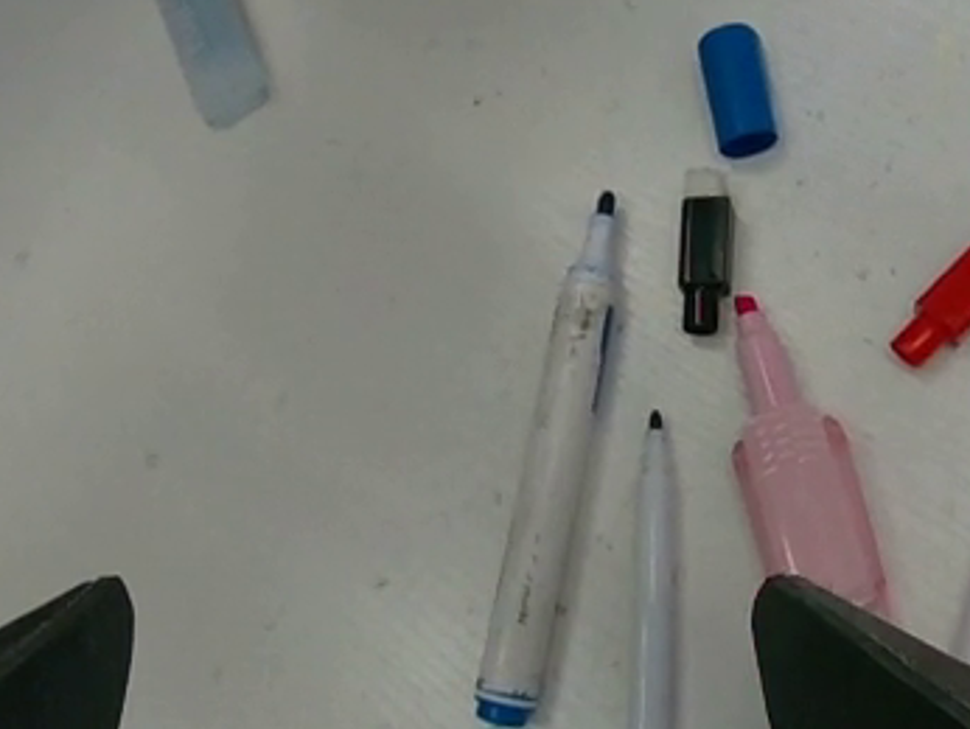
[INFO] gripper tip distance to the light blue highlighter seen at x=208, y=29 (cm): 25.0
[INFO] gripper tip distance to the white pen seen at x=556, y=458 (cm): 13.2
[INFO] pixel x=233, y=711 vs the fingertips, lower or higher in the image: lower
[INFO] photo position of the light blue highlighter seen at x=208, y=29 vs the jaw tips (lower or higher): higher
